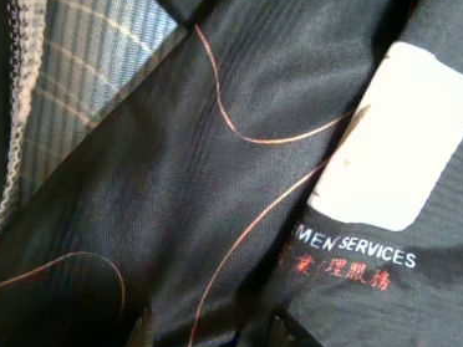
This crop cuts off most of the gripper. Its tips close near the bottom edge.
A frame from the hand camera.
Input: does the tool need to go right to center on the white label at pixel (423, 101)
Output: Yes.
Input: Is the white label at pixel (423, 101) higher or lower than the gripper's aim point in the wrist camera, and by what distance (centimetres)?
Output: Up 4.9 cm.
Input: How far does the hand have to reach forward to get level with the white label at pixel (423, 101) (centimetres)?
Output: 2.2 cm.
